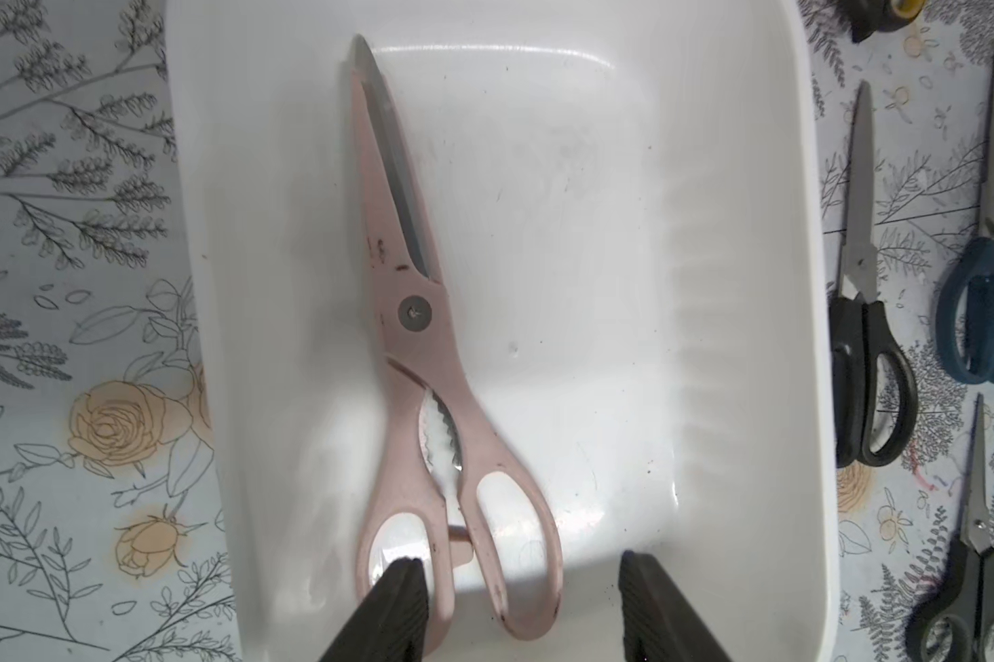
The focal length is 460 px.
(1) From the hand camera, give the shallow white plastic storage box near (801, 188)'s vertical offset from the gripper centerline.
Solution: 5.8 cm up
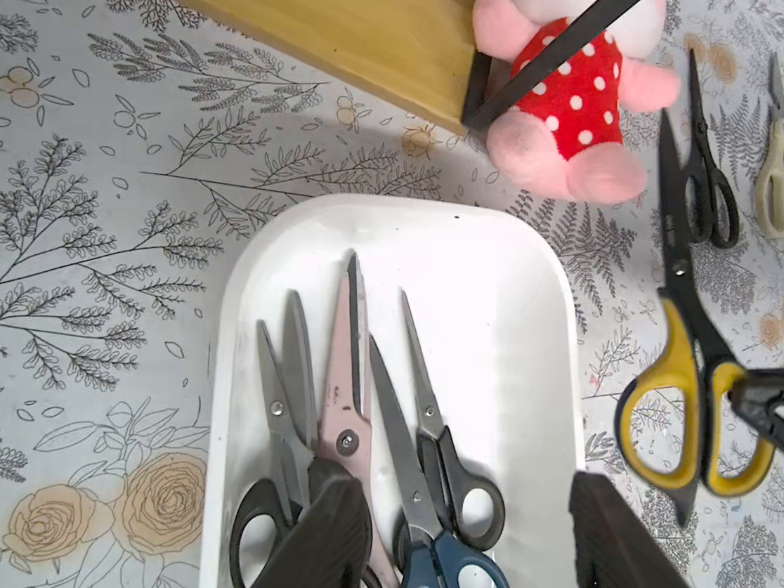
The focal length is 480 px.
(2) From the hand camera, give the pink plush toy near (566, 96)'s vertical offset from the gripper centerline.
Solution: 2.7 cm up
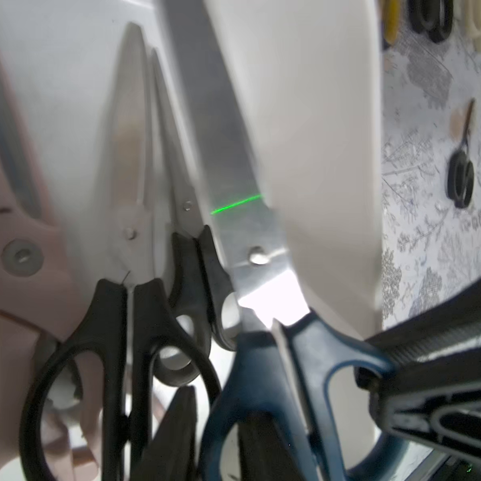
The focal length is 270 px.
(3) From the hand camera, give the blue scissors near (260, 375)'s vertical offset from the gripper centerline.
Solution: 2.8 cm up
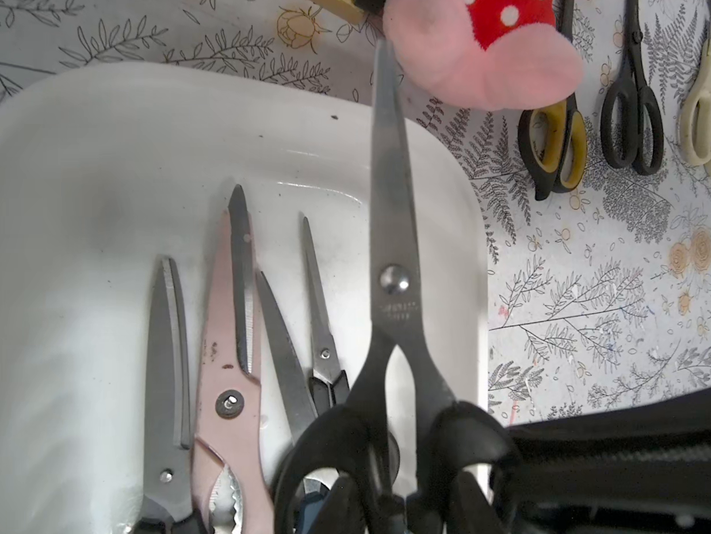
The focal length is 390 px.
(4) From the hand camera, give the plush toy near (486, 11)'s vertical offset from the gripper centerline.
Solution: 10.6 cm up
